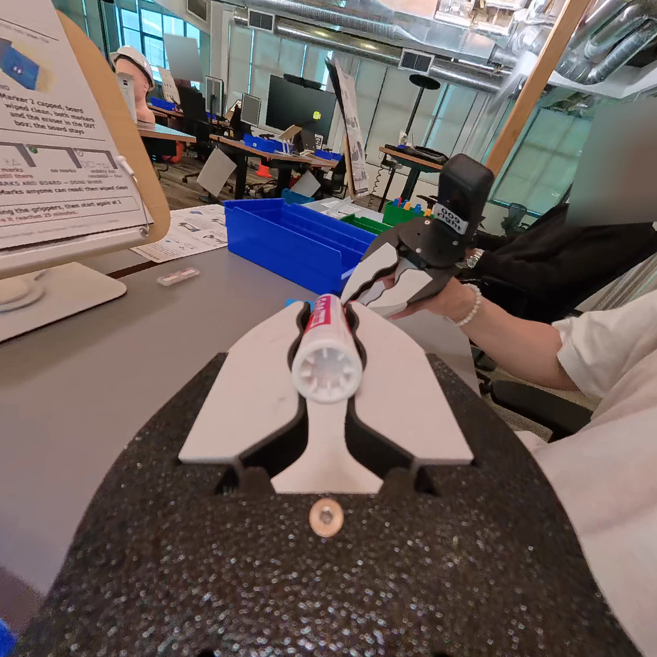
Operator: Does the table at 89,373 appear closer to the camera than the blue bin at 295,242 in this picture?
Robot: yes
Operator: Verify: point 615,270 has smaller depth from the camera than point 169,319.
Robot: no
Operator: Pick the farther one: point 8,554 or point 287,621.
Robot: point 8,554
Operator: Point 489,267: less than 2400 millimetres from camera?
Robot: yes
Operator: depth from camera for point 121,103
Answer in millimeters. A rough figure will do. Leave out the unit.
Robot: 344
